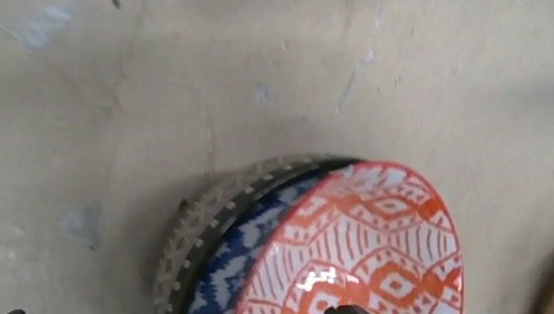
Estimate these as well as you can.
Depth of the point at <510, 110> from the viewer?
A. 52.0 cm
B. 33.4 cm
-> B
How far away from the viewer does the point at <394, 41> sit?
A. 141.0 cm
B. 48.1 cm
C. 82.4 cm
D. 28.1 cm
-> D
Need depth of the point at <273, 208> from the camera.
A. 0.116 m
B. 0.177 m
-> B
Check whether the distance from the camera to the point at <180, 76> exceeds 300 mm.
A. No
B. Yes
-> A
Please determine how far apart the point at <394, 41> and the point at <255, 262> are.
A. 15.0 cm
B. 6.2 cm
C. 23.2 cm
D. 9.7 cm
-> A
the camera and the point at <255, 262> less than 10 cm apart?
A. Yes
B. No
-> B
